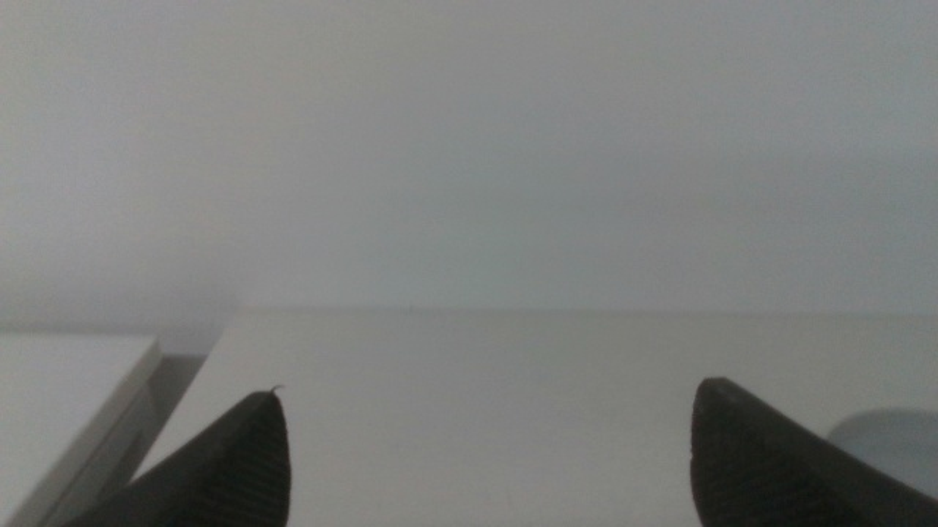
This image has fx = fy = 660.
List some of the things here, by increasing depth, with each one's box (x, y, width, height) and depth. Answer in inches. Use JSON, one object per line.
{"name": "white table", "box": [0, 334, 161, 193], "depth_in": 19.9}
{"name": "gray round object", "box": [828, 408, 110, 91], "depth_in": 20.0}
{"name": "white table", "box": [142, 310, 796, 217], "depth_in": 20.4}

